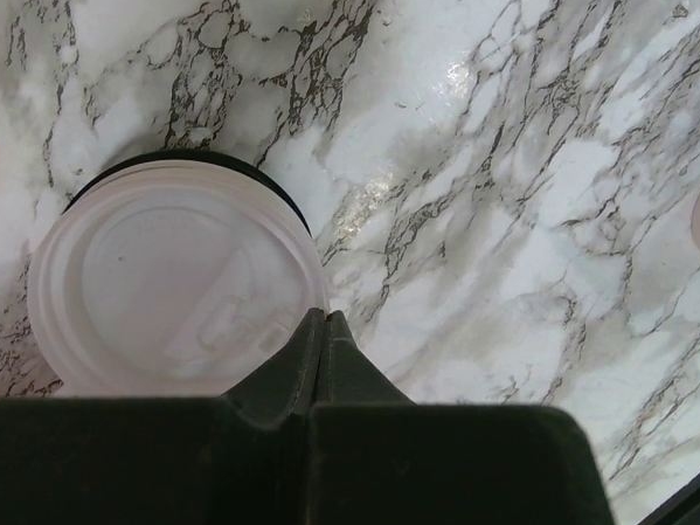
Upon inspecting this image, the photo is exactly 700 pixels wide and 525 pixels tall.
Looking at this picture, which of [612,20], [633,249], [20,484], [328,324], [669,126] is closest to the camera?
[20,484]

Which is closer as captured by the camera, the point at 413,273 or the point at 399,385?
the point at 413,273

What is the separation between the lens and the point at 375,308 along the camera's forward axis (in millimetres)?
214

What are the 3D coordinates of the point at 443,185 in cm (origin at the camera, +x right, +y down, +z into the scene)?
(4.0, -3.3, 19.4)

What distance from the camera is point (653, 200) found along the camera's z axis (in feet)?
0.72

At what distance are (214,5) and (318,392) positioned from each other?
135 mm

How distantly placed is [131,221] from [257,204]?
0.04 metres

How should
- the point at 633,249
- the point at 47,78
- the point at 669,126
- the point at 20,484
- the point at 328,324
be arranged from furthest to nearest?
the point at 633,249 > the point at 669,126 > the point at 47,78 > the point at 328,324 > the point at 20,484

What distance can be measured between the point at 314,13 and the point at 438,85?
53 millimetres

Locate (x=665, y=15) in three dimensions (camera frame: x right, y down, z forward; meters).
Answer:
(0.125, -0.098, 0.181)

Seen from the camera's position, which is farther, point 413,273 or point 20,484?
point 413,273

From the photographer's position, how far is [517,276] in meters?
0.22

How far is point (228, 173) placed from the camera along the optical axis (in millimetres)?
155

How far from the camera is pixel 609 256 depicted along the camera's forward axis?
0.23 meters

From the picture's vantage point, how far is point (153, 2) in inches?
5.80

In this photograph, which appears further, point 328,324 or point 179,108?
point 179,108

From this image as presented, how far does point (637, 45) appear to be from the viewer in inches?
7.25

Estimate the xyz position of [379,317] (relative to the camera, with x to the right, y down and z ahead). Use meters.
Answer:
(0.014, 0.026, 0.217)

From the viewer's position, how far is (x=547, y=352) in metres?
0.25

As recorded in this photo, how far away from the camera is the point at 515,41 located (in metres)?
0.17

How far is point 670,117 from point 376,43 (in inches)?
5.40

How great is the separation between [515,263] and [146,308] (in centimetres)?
16.4

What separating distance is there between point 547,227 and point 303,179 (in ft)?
0.38
